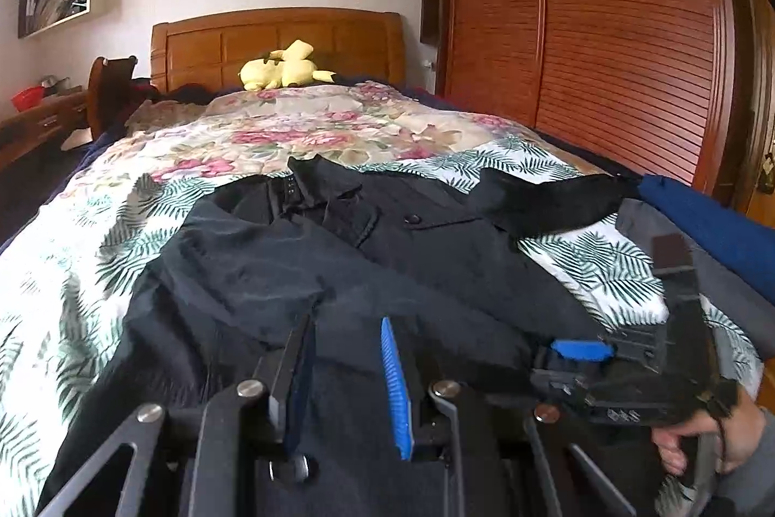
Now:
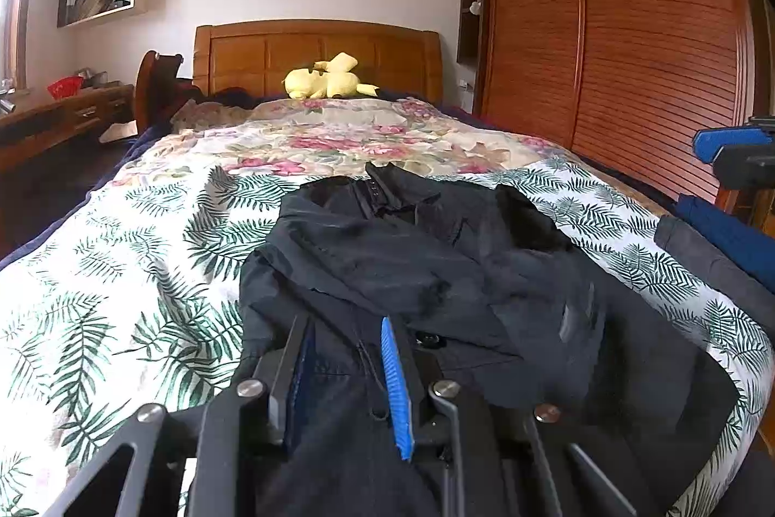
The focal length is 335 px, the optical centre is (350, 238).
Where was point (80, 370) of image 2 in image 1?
[0, 383]
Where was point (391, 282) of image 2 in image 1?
[267, 295]
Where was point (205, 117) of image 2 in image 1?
[160, 117]
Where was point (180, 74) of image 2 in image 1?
[136, 75]
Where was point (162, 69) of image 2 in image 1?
[114, 73]
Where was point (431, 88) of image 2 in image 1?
[393, 69]
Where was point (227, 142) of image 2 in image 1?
[173, 143]
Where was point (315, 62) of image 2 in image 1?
[270, 52]
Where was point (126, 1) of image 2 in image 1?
[83, 6]
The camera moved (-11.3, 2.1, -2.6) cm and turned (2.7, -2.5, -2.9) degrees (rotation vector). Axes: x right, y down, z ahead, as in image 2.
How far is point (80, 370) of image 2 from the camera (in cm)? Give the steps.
In image 1: (0, 383)
Lens distortion: too large to triangulate
Estimated depth: about 19.3 cm
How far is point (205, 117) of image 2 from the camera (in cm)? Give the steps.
In image 1: (160, 117)
Lens distortion: too large to triangulate
Estimated depth: about 129.1 cm
